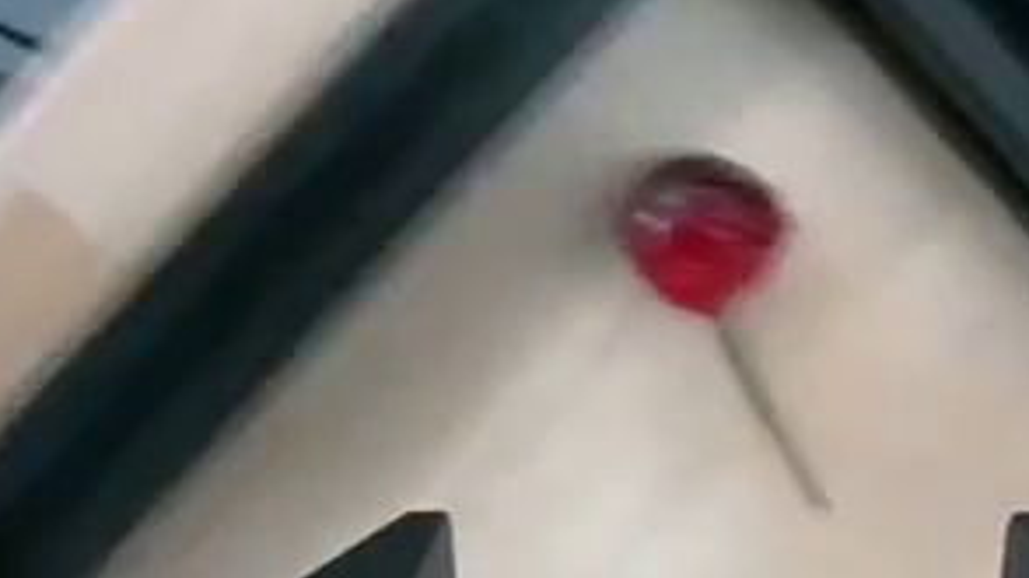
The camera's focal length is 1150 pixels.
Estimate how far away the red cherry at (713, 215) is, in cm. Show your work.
Actual size ≈ 1.9 cm
Opposite edges: (646, 282), (753, 176)
Size in pixels = √((753 - 646)² + (282 - 176)²) = 151 px
Distance = focal length · actual size / size in pixels = 1150 · 1.9 / 151 = 14.5 cm
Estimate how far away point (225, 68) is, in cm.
13.4
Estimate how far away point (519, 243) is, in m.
0.149
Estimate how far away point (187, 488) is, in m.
0.146
